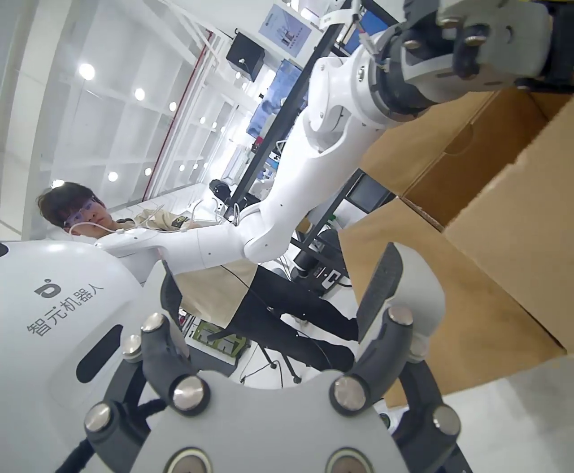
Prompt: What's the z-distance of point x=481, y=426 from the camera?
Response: 22.9 centimetres from the camera.

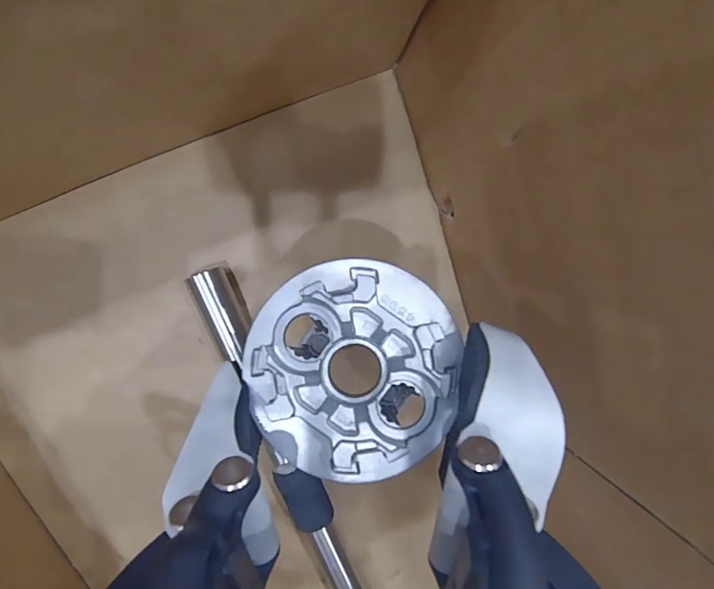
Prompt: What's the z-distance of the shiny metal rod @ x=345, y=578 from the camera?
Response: 20.5 centimetres from the camera.

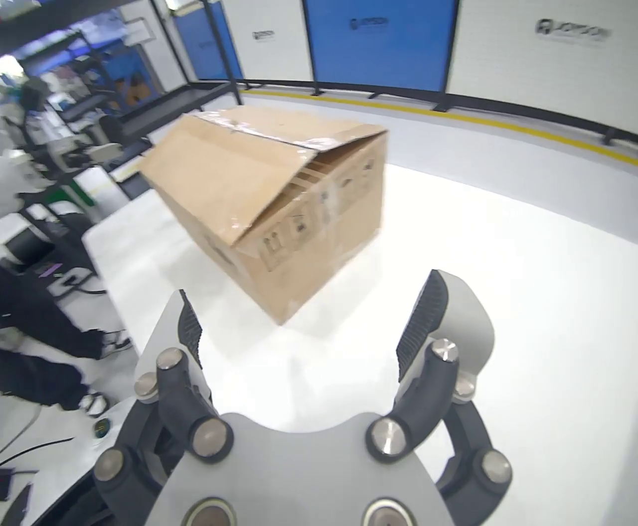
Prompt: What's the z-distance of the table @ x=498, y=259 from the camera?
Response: 32.7 centimetres from the camera.

